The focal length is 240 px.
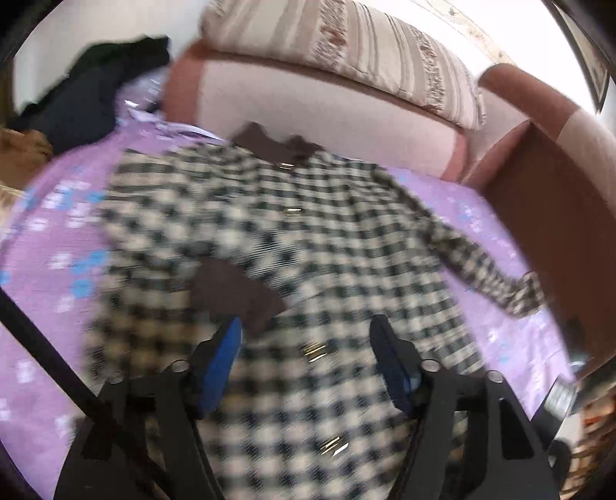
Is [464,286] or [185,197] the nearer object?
[185,197]

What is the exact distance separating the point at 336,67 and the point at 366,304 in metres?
0.435

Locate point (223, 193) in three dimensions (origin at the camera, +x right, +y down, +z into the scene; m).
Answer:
(-0.103, -0.080, 0.275)

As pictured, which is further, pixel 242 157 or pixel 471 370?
pixel 242 157

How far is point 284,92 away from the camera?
38.6cm

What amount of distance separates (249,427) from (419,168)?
651 millimetres

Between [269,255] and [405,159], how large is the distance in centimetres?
47.2

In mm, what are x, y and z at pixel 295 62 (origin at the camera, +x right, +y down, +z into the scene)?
(-20, -379, 346)

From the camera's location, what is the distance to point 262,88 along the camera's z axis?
0.373 meters

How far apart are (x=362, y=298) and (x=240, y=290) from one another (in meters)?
0.128

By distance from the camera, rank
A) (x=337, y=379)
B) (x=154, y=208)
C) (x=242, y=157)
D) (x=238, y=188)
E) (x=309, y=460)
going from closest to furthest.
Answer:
1. (x=309, y=460)
2. (x=337, y=379)
3. (x=154, y=208)
4. (x=238, y=188)
5. (x=242, y=157)

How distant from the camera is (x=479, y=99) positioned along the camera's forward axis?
17.17 inches

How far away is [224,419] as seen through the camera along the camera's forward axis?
0.478 ft

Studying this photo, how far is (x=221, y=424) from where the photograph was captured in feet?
0.469

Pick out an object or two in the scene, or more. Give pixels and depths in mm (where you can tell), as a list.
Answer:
- jacket (308, 230): 292 mm
- brown armrest (554, 215)
- brown cuff (235, 289): 215 mm

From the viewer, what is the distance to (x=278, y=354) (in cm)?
19.4

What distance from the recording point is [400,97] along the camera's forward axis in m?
0.415

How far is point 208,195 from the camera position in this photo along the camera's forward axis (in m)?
0.257
